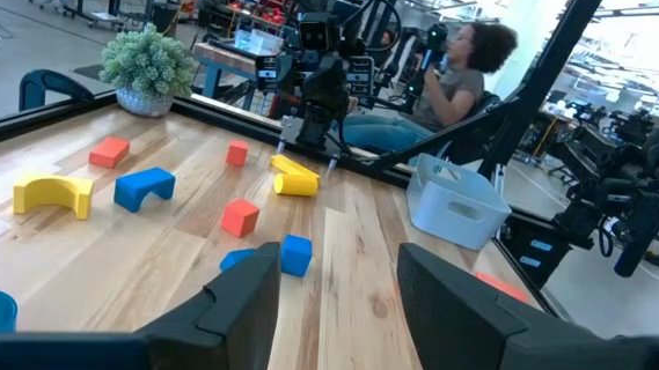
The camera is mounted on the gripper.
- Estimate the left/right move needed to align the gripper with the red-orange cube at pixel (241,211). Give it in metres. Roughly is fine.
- left 0.09 metres
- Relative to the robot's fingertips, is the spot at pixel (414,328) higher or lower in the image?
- lower
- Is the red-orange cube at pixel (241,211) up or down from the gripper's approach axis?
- down
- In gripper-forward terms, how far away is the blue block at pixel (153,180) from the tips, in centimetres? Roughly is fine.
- 30 centimetres
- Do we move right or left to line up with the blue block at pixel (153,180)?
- left
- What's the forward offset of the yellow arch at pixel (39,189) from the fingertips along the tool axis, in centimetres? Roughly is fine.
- 24 centimetres
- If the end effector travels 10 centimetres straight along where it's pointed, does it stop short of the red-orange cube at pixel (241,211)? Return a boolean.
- true
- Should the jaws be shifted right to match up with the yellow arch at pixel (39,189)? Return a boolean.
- false
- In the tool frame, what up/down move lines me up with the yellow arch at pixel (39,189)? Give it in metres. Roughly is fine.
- down 0.06 metres
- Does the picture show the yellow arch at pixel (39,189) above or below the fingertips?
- above
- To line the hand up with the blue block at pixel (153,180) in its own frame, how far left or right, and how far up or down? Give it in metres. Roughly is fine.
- left 0.19 metres, then down 0.07 metres
